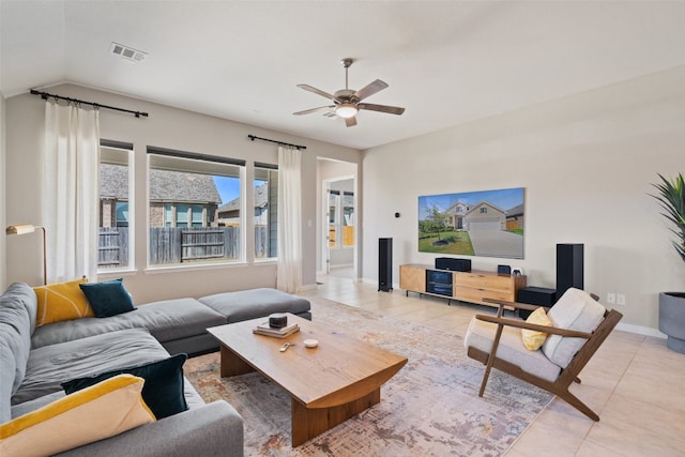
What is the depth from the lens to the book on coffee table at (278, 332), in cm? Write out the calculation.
Edge pixels: (252, 331), (299, 330)
Real size parallel to the image plane ≈ 38.0 cm
Size in pixels = √((299 - 252)² + (331 - 330)²) = 47 px
Focal length ≈ 320 px
Depth = focal length × real size / size in pixels = 320 × 38.0 / 47 = 258.7 cm
